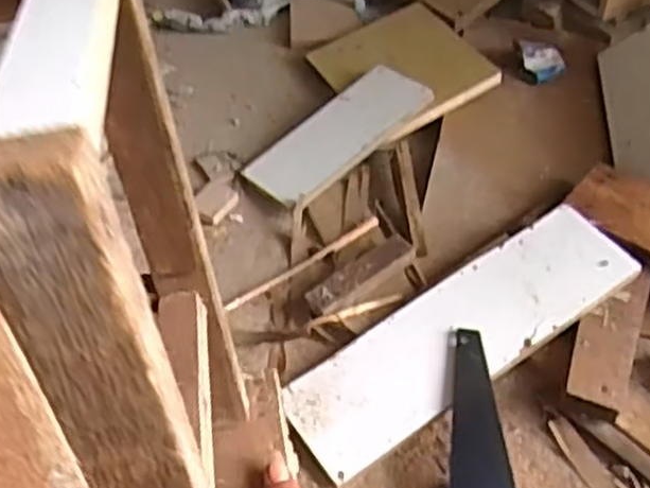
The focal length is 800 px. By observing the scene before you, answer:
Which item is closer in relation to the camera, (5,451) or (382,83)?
(5,451)

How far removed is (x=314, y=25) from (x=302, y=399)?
665 mm

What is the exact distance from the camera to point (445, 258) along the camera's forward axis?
0.95 meters

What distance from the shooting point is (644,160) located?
40.27 inches

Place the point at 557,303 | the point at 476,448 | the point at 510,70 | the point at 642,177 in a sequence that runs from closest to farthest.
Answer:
the point at 476,448 → the point at 557,303 → the point at 642,177 → the point at 510,70

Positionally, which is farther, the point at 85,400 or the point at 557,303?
the point at 557,303

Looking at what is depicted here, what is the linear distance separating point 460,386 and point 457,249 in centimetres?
20.8

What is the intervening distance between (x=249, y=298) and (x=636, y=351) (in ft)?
1.43

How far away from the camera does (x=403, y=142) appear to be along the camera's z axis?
1.06m

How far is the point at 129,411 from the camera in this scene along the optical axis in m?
0.25

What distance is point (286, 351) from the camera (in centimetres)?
88.6

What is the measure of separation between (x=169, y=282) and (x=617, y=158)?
764mm

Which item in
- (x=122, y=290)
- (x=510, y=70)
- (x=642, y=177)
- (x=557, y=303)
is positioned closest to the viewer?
(x=122, y=290)

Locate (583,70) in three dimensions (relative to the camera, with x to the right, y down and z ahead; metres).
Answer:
(0.372, -0.249, 1.154)

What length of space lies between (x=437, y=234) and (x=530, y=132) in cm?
21.7

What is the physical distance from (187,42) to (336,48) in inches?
9.37

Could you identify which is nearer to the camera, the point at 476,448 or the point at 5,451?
the point at 5,451

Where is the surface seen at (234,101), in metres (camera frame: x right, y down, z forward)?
(-0.131, -0.207, 1.162)

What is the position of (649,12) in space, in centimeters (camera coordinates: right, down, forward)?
(49.1, -35.1, 121.5)

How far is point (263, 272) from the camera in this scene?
3.152ft

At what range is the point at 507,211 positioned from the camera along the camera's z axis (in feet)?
3.23

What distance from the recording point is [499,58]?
1201mm

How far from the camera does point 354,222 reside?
0.99 metres
